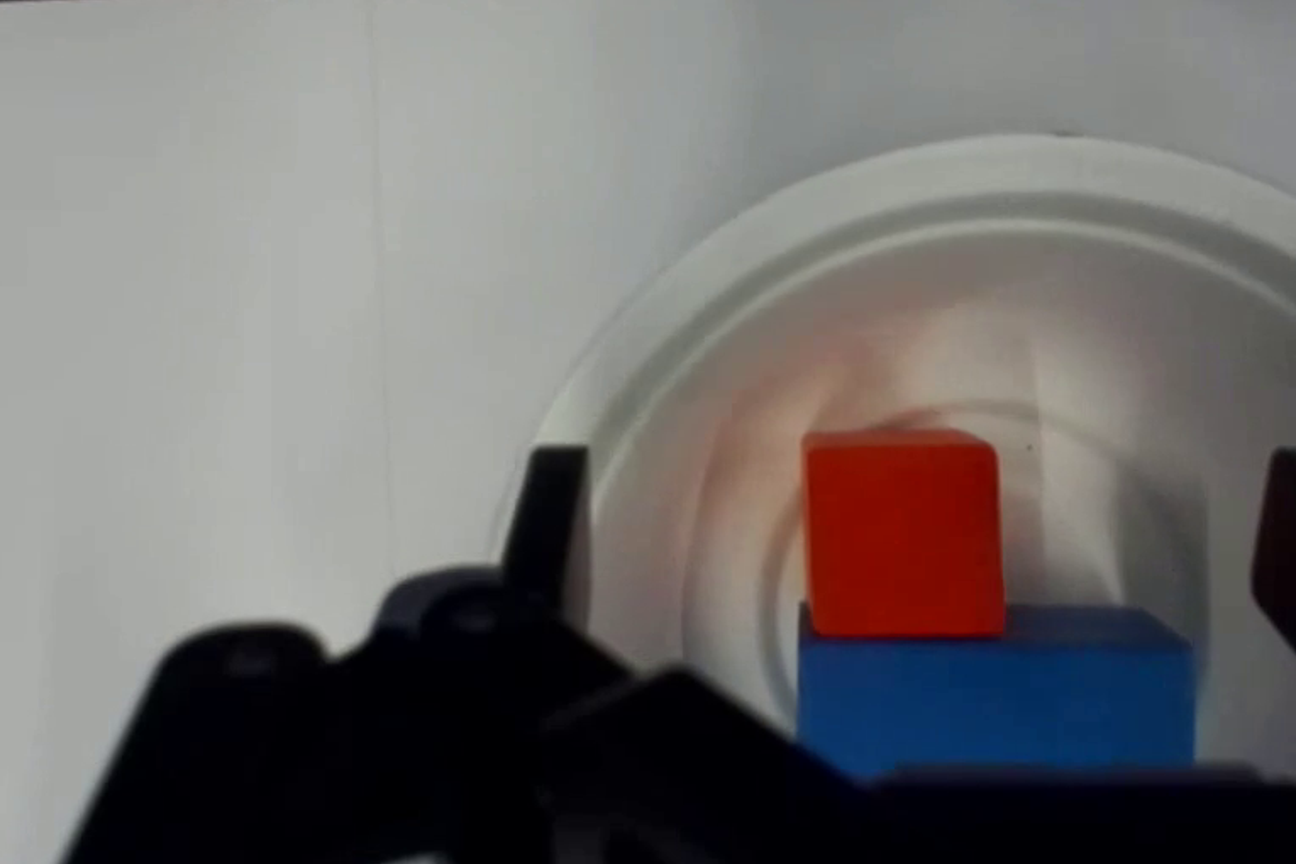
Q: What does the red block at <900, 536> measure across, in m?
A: Around 0.030 m.
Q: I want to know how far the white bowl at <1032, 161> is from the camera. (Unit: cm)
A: Around 19.4 cm.
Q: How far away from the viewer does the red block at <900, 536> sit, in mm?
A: Around 197 mm.
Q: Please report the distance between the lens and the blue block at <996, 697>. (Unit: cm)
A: Around 19.4 cm.
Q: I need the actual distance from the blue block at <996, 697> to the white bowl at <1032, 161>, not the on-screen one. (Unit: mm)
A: Around 84 mm.
